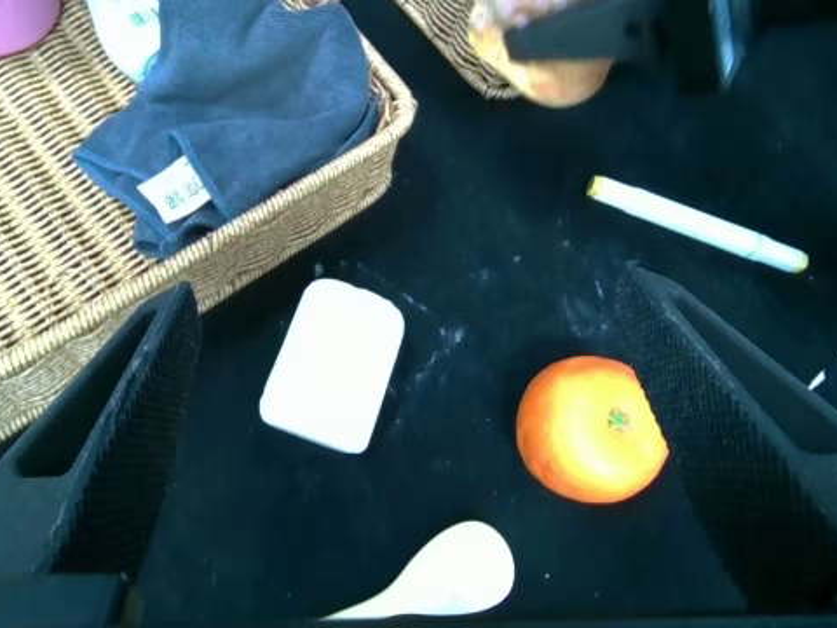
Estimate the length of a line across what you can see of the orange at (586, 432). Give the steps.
Physical size ≈ 7.1 cm
Edge pixels: (556, 363), (616, 500)
Apparent size = sqrt((616 - 556)^2 + (500 - 363)^2) = 150 px
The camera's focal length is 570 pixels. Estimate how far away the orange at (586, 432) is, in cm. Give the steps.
Depth = focal length * physical size / apparent size = 570 * 7.1 / 150 = 27.0 cm
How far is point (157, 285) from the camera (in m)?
0.252
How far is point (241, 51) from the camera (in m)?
0.297
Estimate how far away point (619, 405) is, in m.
0.275
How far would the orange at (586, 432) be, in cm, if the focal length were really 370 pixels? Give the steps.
Depth = focal length * physical size / apparent size = 370 * 7.1 / 150 = 17.5 cm
